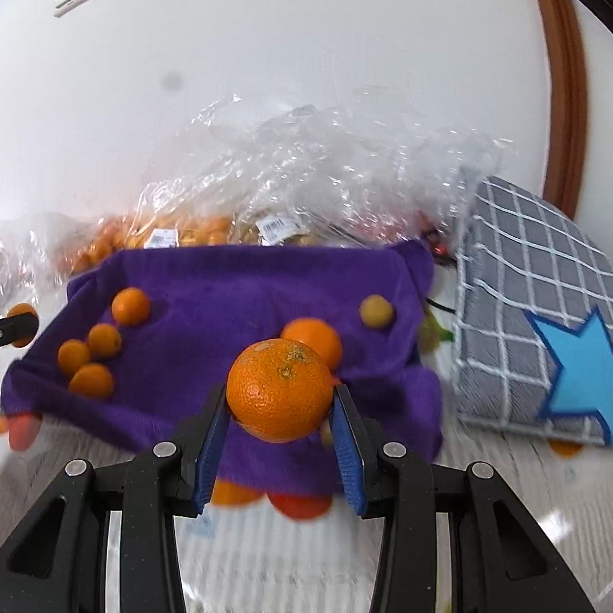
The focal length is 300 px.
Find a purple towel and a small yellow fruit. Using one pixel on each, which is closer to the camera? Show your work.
Purple towel: at (217, 301), depth: about 29.5 cm
Small yellow fruit: at (378, 314), depth: about 23.2 cm
Compare the depths: 23.2 < 29.5
Closer to the camera: small yellow fruit
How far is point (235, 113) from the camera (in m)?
0.37
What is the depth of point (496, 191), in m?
0.28
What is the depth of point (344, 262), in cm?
28.3
